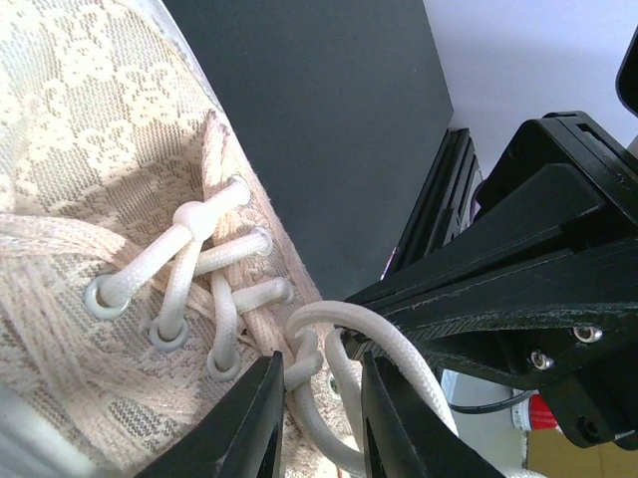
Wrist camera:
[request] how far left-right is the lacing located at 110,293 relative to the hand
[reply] Just about 0.043 m to the left.
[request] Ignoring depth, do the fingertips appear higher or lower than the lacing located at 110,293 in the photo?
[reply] The fingertips are lower in the photo.
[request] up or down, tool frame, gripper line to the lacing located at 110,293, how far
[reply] That's 0.028 m up, gripper frame.
